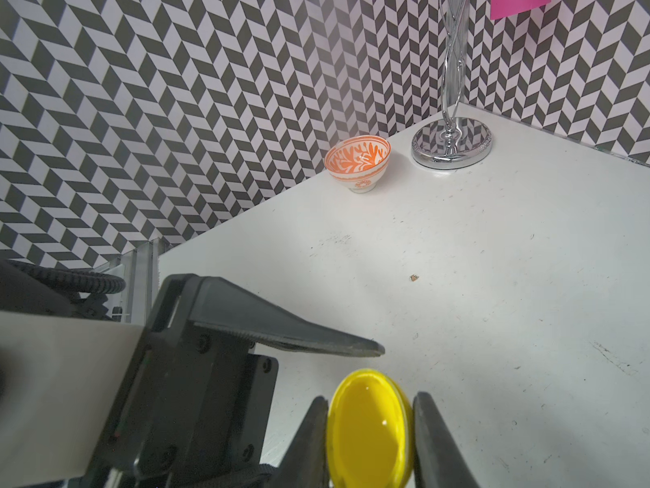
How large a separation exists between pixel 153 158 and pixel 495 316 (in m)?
0.552

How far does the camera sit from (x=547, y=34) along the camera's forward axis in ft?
1.380

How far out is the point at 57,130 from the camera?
0.436 m

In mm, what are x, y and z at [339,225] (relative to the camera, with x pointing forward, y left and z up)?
(449, -29, 28)

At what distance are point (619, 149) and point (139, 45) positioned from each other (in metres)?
0.721

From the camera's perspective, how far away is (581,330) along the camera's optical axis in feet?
0.800

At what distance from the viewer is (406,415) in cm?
8.3

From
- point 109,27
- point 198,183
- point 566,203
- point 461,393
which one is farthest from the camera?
point 198,183

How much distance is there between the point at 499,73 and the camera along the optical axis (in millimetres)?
525

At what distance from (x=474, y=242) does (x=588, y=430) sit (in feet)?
0.710

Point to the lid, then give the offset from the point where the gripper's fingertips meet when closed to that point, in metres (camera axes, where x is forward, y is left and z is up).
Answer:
[368,427], offset (-0.006, -0.002, -0.002)

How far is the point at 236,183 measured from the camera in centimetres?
55.8

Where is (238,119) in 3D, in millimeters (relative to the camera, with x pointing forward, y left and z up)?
(503, 145, 201)

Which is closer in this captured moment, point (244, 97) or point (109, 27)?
point (109, 27)

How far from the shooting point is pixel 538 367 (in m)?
0.234

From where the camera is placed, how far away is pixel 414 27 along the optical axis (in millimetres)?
533

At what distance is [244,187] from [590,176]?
1.964 ft

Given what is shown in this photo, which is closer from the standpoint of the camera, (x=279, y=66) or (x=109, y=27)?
(x=109, y=27)
